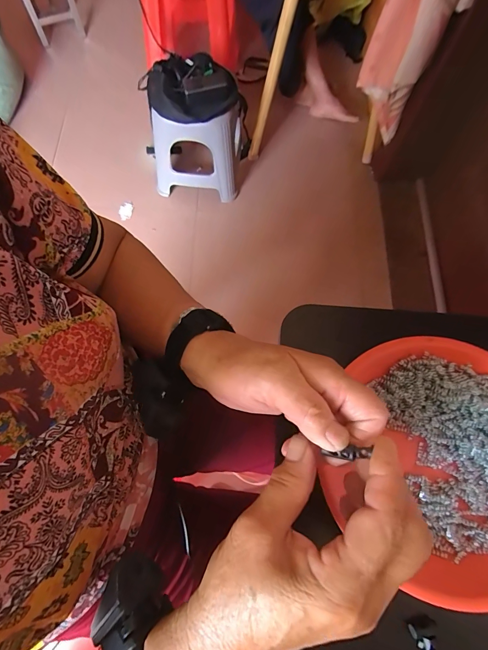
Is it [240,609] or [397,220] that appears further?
[397,220]

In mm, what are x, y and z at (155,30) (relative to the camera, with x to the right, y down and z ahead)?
(-306, -969, 1163)

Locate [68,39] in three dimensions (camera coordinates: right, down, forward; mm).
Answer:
(-802, -1269, 1536)

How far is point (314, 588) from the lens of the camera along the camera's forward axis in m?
0.140

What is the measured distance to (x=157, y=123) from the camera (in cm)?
107.8

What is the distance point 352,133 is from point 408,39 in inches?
20.96

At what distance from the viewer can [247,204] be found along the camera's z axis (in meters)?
1.723

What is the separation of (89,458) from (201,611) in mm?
133

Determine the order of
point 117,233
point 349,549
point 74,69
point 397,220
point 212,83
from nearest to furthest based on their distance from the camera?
1. point 349,549
2. point 117,233
3. point 212,83
4. point 397,220
5. point 74,69

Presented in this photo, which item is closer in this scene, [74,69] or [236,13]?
[236,13]

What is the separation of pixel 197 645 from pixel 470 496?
0.233 metres

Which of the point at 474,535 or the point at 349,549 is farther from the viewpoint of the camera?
the point at 474,535

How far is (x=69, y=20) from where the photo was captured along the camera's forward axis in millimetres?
1502

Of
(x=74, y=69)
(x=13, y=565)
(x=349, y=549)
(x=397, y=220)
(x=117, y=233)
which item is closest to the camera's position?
(x=349, y=549)

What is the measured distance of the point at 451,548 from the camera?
25.0 centimetres

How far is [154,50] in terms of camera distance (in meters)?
1.193

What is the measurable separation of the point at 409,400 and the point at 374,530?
160 mm

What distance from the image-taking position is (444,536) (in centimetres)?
25.4

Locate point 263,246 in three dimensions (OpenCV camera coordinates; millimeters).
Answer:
(89, -400, 1807)

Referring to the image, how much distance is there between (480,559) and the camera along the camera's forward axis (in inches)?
9.74

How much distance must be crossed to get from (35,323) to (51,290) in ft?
0.078

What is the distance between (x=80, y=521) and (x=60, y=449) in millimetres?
62

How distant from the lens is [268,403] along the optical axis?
192mm
